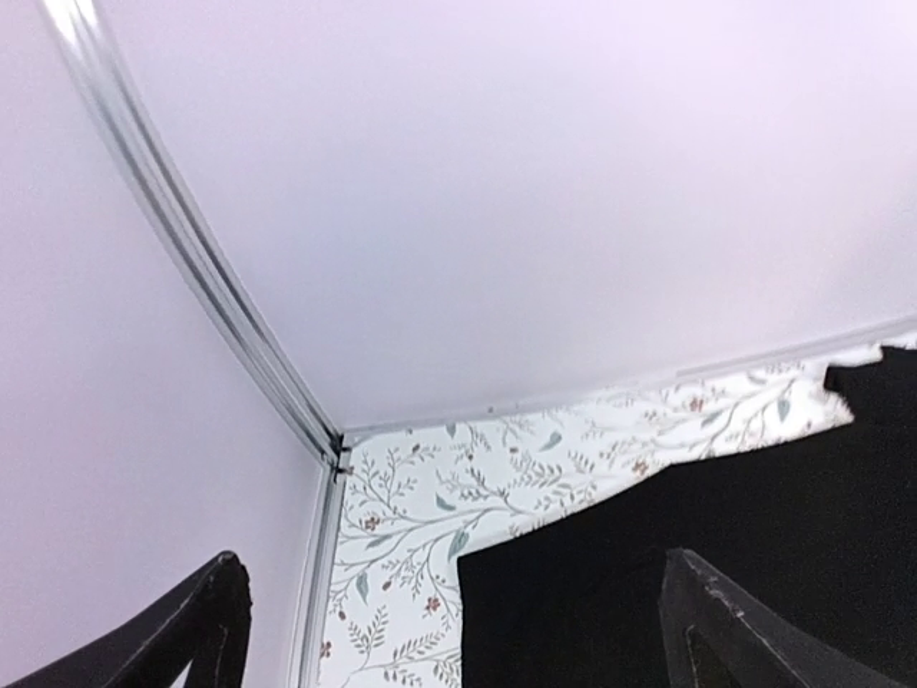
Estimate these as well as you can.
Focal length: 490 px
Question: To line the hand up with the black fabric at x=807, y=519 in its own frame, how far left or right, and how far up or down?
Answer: Right 30.0 cm and down 19.2 cm

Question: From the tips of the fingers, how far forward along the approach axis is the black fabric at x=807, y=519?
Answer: 16.3 cm

